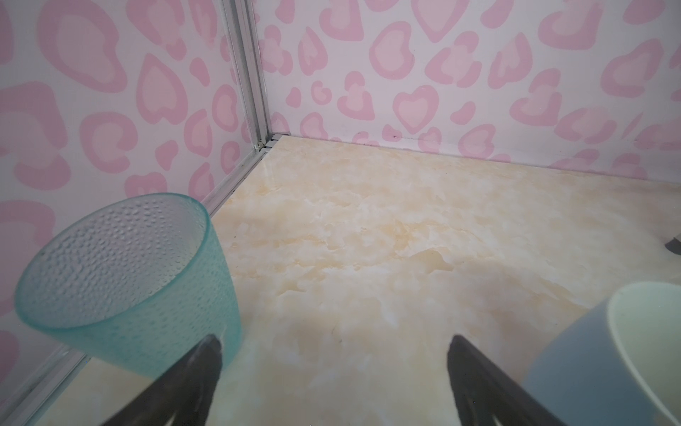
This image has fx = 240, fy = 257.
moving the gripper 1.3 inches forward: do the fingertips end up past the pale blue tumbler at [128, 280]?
No.
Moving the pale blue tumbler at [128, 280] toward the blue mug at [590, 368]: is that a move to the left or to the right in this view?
right
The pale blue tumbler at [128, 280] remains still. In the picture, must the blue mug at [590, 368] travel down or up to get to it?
up
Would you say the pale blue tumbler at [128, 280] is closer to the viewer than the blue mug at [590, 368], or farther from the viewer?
farther
